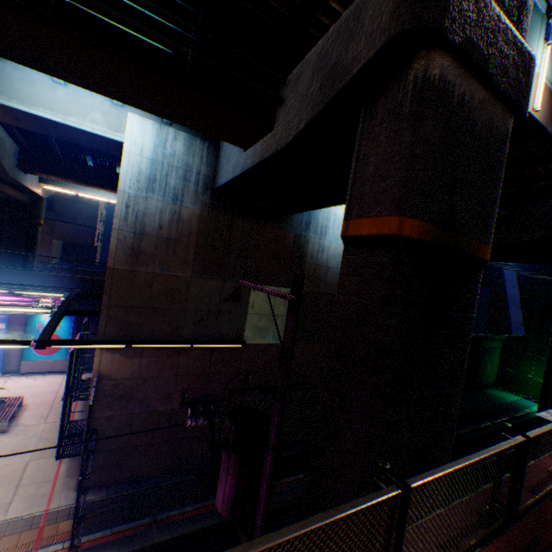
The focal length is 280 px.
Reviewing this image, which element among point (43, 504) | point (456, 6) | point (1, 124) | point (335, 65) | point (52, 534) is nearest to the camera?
point (456, 6)

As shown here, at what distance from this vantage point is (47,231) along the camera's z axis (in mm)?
35312

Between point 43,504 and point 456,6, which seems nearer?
point 456,6

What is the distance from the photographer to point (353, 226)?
5.38m

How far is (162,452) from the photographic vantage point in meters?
12.5

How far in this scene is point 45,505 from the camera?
1020cm

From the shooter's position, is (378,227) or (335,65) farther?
(335,65)

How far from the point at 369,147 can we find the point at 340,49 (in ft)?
7.04

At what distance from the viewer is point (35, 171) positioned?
1802 cm

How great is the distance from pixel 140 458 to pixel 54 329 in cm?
669

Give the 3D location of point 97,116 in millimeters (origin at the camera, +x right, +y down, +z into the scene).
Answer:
(-6559, -5860, 10164)

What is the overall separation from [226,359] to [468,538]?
37.0 feet

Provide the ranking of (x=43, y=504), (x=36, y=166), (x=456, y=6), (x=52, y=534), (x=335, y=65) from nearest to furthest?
(x=456, y=6), (x=335, y=65), (x=52, y=534), (x=43, y=504), (x=36, y=166)

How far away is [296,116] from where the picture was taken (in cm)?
674

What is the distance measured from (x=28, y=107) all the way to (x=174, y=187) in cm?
504

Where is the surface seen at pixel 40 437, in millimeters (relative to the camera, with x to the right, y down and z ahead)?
(-11578, 7938, 13547)

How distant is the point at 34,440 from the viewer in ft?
43.7

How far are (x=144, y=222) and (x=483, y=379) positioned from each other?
38099 millimetres

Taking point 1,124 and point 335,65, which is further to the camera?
point 1,124

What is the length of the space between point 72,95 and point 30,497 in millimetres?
14918

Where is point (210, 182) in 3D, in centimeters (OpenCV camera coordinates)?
(-291, -419, 1235)

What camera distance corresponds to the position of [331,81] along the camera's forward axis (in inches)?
222

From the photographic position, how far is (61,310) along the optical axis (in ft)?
35.9
